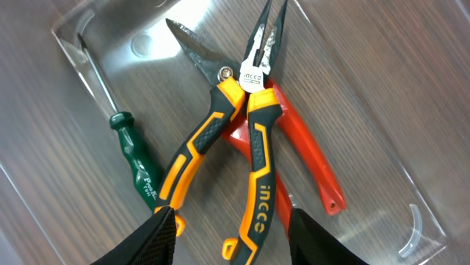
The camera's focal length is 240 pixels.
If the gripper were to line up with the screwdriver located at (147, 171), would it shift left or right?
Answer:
Should be left.
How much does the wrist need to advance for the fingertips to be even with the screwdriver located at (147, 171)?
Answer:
Roughly 0.057 metres.
